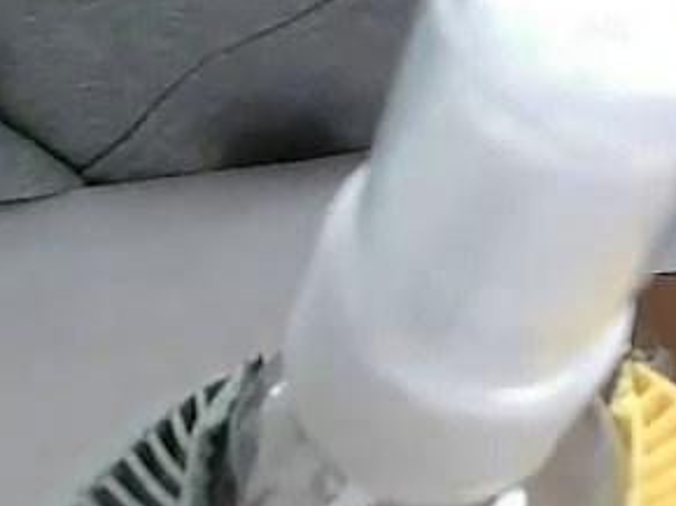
In this photo, of the spot at pixel x=511, y=460 and the spot at pixel x=178, y=96, the one closer to the camera is the spot at pixel x=511, y=460.
The range from the camera to the spot at pixel x=36, y=301 is 385 mm.
The estimated distance from the spot at pixel x=178, y=96 to the spot at pixel x=446, y=483 is 269 mm.
The segment joining the spot at pixel x=322, y=10 and the spot at pixel x=511, y=460 has a length of 233 mm.
Measured from the camera, the closer of the spot at pixel x=171, y=360 and the spot at pixel x=446, y=483 is the spot at pixel x=446, y=483.
In camera coordinates, the spot at pixel x=322, y=10 has a depth of 315 mm.
The camera sees the spot at pixel x=120, y=383 at a depth of 357 mm.
